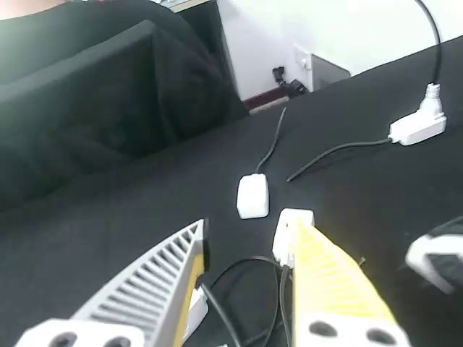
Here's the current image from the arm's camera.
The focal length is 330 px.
Moving the white socket block located at (253,188) toward the white plug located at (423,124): is that a move to the left or to the right in this view?
Answer:
right
In terms of width, is the white socket block located at (253,188) larger than 2.9 in?
Answer:
no
To land on the white socket block located at (253,188), should the white plug move up or down on screen?
Answer:
down
